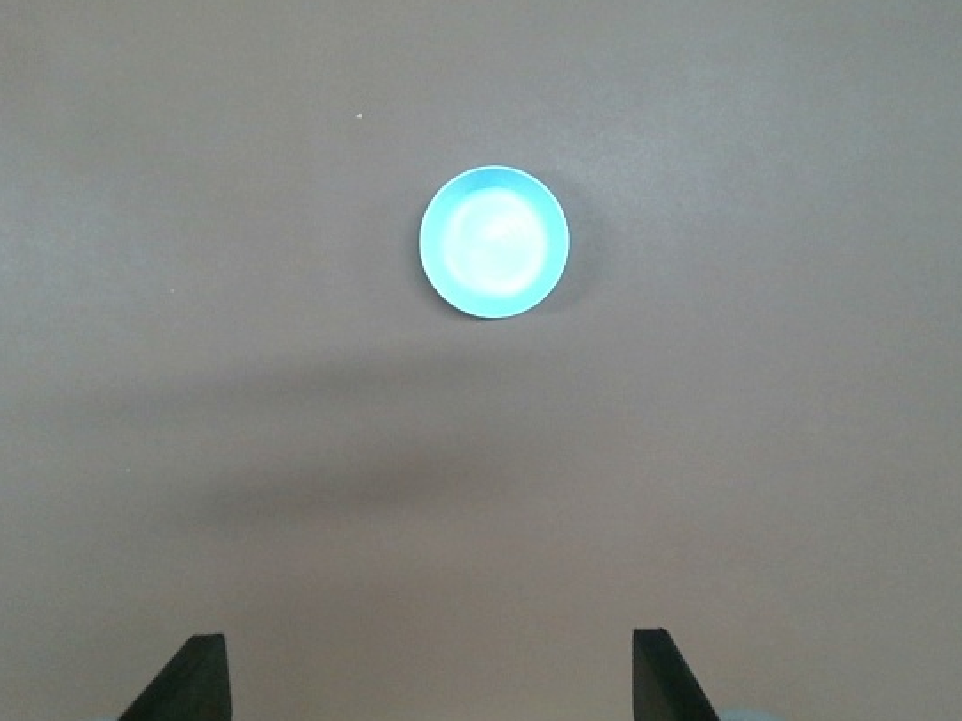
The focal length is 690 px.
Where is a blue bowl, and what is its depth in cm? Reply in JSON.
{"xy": [494, 228], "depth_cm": 58.8}
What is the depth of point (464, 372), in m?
0.617
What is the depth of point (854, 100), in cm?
55.8
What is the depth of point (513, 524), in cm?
64.2
